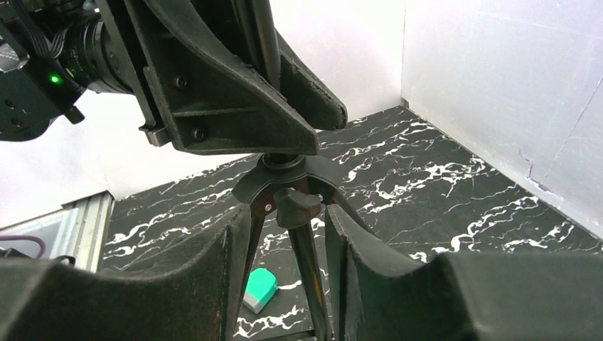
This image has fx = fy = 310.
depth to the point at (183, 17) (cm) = 13.7
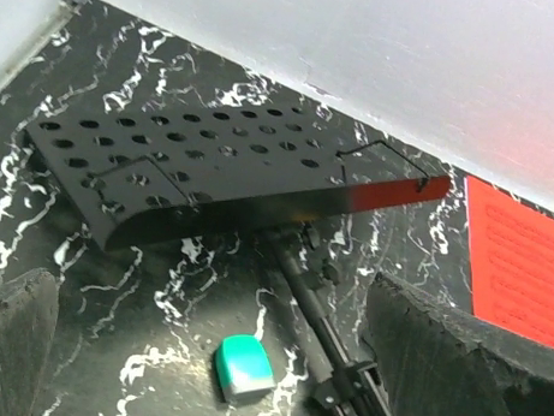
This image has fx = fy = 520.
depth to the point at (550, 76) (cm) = 75.8
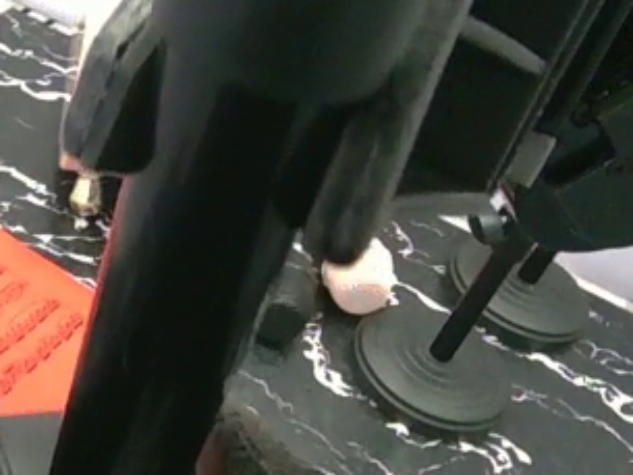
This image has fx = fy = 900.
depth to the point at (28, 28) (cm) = 83.6
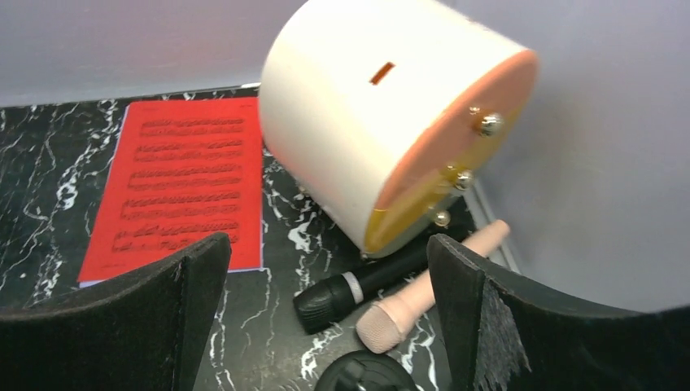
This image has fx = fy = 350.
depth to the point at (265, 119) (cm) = 35.0
